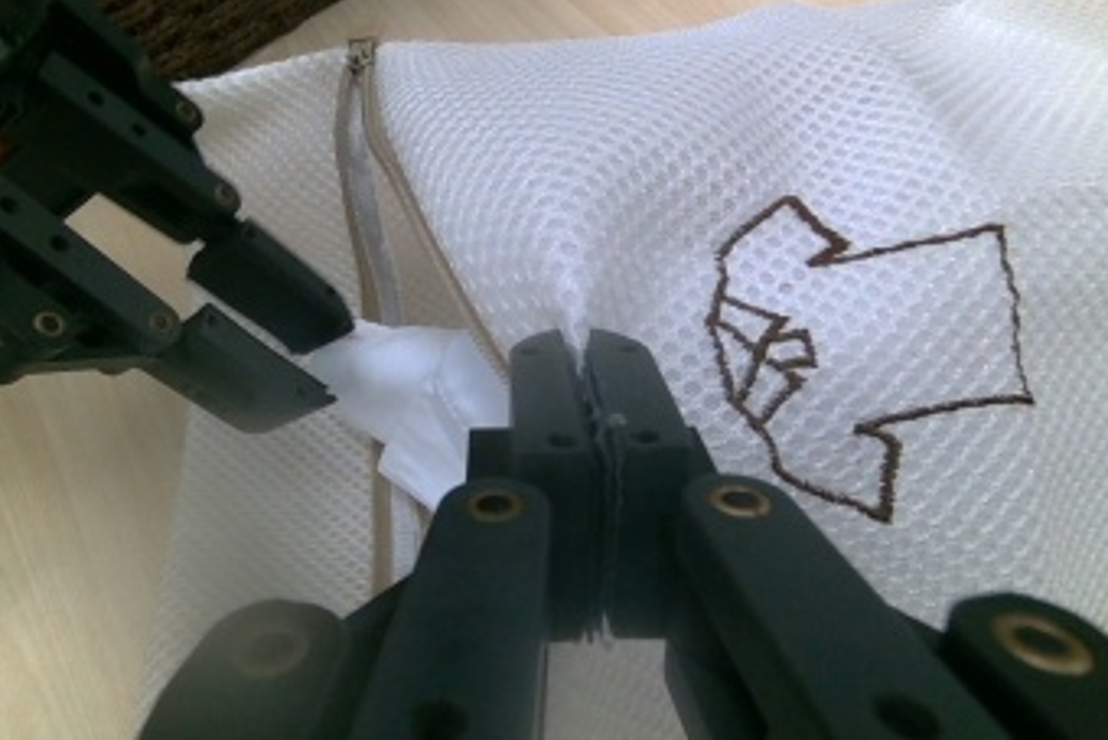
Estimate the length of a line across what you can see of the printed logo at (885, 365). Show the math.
True span ~ 7.2 cm
Edges: (714, 341), (1027, 385)
Span in pixels = sqrt((1027 - 714)**2 + (385 - 341)**2) = 316 px
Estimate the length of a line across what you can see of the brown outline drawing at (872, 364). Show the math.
True span ~ 7.3 cm
Edges: (712, 341), (1028, 387)
Span in pixels = sqrt((1028 - 712)**2 + (387 - 341)**2) = 319 px
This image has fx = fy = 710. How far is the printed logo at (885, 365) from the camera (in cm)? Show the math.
Distance from the camera = focal length * true span / span in pixels = 710 * 7.2 / 316 = 16.2 cm
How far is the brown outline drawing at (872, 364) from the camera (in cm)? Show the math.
Distance from the camera = focal length * true span / span in pixels = 710 * 7.3 / 319 = 16.2 cm
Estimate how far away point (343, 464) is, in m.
0.223
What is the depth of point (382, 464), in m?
0.213
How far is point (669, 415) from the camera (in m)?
0.089
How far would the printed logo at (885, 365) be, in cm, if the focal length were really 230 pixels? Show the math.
Distance from the camera = focal length * true span / span in pixels = 230 * 7.2 / 316 = 5.2 cm
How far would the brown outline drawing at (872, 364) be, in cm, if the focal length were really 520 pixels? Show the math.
Distance from the camera = focal length * true span / span in pixels = 520 * 7.3 / 319 = 11.9 cm
